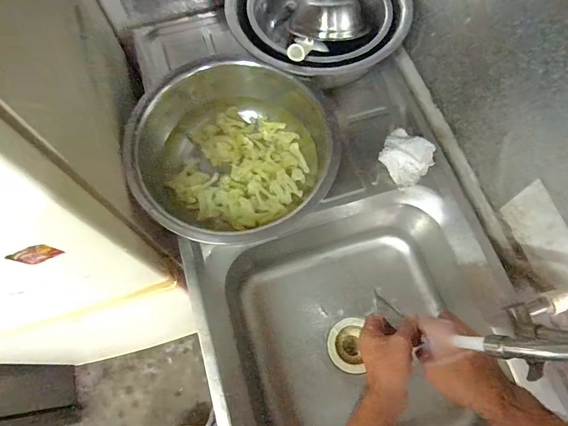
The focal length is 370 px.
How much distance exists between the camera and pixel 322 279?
0.78 meters

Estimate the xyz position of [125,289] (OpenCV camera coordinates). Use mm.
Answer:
(-477, 233, 1102)

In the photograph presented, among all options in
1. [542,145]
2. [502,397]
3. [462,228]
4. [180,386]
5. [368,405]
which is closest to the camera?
[502,397]

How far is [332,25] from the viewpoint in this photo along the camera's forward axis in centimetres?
73.0

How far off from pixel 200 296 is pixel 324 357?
29.9 cm

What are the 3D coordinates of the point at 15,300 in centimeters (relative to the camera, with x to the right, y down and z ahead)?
(-60.1, 19.7, 82.1)

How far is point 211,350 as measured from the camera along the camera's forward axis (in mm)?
559

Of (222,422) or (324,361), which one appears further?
(324,361)

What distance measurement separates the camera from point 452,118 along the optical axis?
676mm

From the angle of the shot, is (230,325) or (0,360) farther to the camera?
(0,360)

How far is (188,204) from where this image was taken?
0.63 metres

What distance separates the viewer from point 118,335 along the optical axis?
42.93 inches

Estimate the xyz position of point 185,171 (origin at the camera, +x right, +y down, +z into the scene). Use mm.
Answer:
(-173, -72, 652)

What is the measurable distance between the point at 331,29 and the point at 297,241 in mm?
426

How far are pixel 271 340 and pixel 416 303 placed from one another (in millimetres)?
307

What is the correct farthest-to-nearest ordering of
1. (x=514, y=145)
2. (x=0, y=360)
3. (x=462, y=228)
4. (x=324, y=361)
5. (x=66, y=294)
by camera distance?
(x=66, y=294) → (x=0, y=360) → (x=324, y=361) → (x=462, y=228) → (x=514, y=145)

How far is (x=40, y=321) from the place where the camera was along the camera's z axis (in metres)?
0.89

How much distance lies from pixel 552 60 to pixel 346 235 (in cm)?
45.7

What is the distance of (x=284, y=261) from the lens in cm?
76.8

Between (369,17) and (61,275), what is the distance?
931 millimetres

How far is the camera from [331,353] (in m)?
0.73

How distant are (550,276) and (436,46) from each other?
1.425ft

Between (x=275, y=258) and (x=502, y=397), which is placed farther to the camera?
(x=275, y=258)
